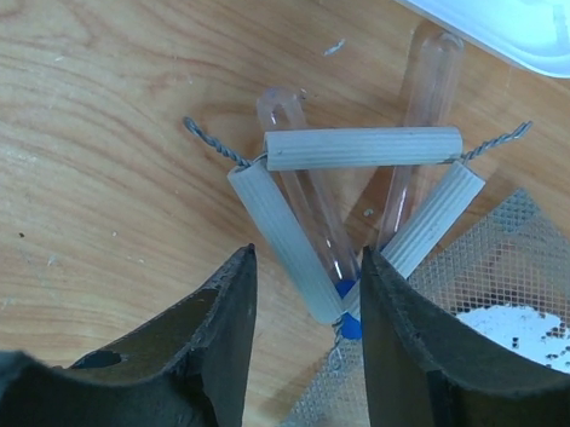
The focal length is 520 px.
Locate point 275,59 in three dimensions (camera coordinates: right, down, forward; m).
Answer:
(-0.003, -0.044, 0.148)

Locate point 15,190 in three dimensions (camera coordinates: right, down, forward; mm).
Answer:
(-75, -7, 150)

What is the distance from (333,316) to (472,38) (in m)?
0.09

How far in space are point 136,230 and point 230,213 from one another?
0.03m

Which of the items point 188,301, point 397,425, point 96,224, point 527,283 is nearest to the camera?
point 397,425

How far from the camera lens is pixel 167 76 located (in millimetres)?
145

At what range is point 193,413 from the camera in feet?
0.21

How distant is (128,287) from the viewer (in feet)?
0.54

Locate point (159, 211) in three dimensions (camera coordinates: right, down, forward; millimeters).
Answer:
(-37, -1, 158)

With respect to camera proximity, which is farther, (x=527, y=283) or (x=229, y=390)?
(x=527, y=283)

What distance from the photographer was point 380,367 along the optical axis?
9.8 cm

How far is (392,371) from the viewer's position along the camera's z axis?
85mm

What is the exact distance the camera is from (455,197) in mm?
141

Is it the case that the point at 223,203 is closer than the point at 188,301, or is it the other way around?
the point at 188,301

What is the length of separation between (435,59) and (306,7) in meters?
0.04

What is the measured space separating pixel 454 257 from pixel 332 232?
0.05m

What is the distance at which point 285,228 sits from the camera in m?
0.15

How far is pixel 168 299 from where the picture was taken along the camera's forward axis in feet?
0.55

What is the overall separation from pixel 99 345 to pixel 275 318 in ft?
0.18

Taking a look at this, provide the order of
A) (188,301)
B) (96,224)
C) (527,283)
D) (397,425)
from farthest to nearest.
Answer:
(527,283) > (96,224) > (188,301) > (397,425)

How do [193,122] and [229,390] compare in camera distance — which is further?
[193,122]

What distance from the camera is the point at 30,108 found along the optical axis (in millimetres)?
143

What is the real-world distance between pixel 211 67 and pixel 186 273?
6.4cm
